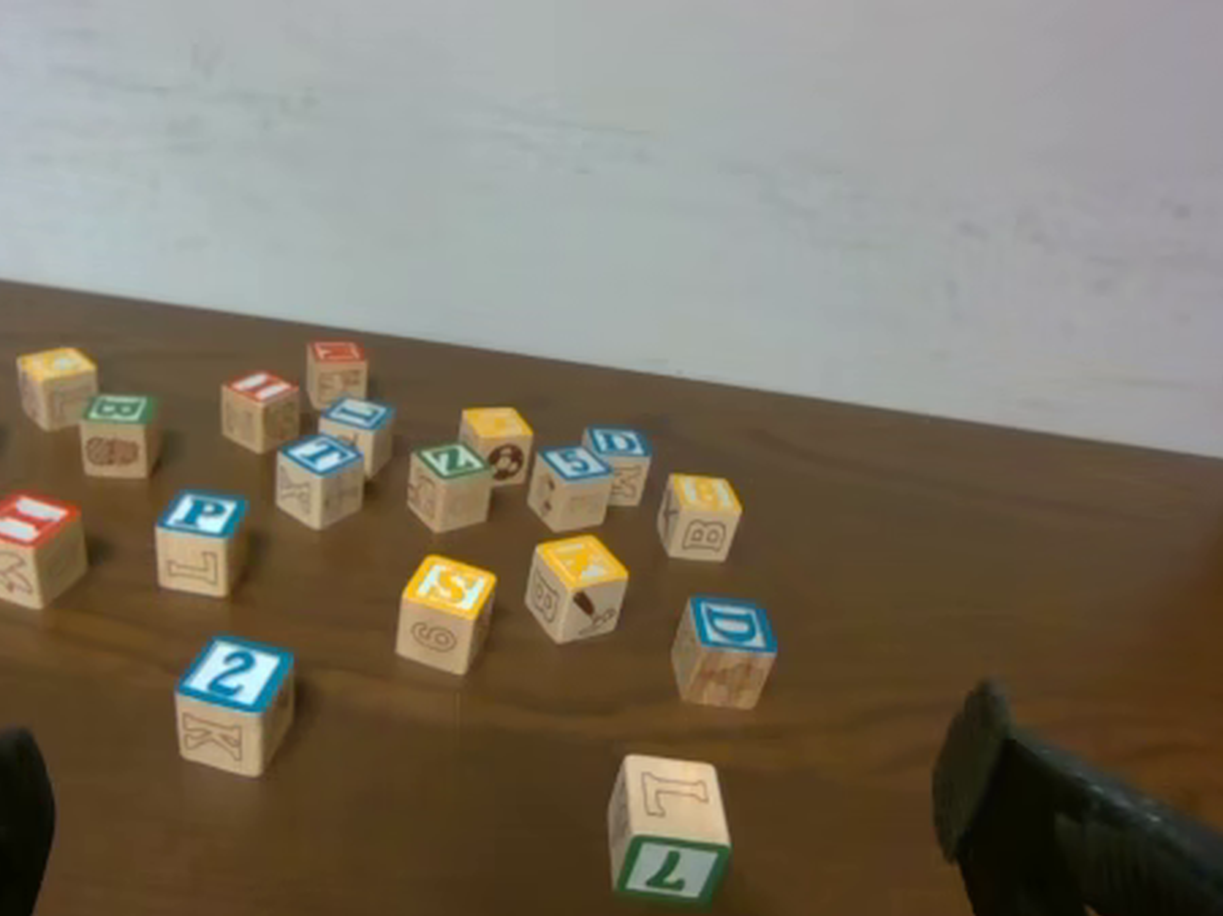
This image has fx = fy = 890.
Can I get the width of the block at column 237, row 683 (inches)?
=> 1.5
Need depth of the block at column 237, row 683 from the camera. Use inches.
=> 11.2
